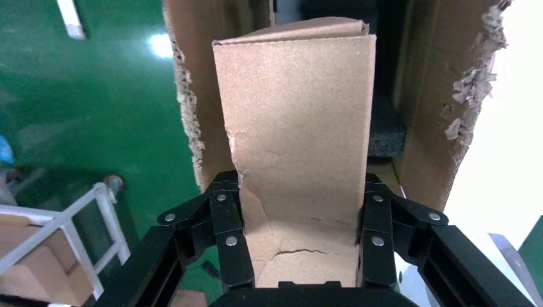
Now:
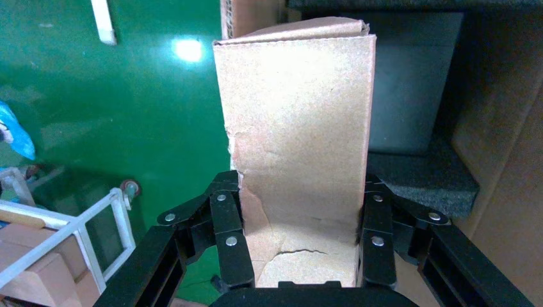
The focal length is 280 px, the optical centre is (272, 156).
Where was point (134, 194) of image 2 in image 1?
[118, 187]
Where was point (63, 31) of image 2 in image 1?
[30, 31]
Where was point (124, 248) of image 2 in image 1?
[113, 241]
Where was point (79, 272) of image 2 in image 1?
[69, 264]
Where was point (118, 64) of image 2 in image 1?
[89, 60]
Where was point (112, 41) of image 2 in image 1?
[81, 36]
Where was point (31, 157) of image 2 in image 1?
[10, 160]
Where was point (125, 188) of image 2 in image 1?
[109, 182]
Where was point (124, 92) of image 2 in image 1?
[98, 88]
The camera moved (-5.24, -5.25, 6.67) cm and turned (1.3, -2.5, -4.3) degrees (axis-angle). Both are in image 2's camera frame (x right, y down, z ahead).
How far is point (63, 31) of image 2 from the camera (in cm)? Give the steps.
Same point in image 1: (30, 31)
Lens distortion: small
Without the rotation = (30, 31) rotated by (-1.3, 2.5, 4.3) degrees = (62, 26)
Disparity in y = 26 - 31 = -5 px, too small to triangulate
Estimated depth ≈ 114.7 cm
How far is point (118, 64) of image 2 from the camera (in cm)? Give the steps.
Same point in image 1: (89, 60)
Lens distortion: small
Without the rotation = (89, 60) rotated by (-1.3, 2.5, 4.3) degrees = (114, 57)
Disparity in y = 57 - 64 = -7 px, too small to triangulate
Estimated depth ≈ 115.8 cm
